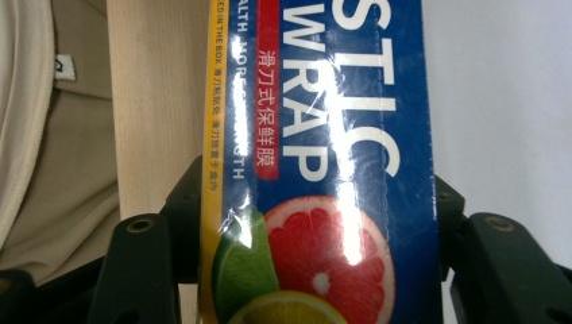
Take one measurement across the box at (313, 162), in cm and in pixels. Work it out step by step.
Physical size ≈ 5.8 cm
Edges: (203, 162), (432, 162)
Size in the image = 432 − 203 = 229 px
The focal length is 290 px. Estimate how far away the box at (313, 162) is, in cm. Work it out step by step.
Depth = focal length × physical size ÷ size in the image = 290 × 5.8 ÷ 229 = 7.3 cm
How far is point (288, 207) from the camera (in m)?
0.07
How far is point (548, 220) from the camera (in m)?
0.17
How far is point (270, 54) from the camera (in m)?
0.08
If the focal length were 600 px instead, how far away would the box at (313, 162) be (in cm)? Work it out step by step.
Depth = focal length × physical size ÷ size in the image = 600 × 5.8 ÷ 229 = 15.2 cm
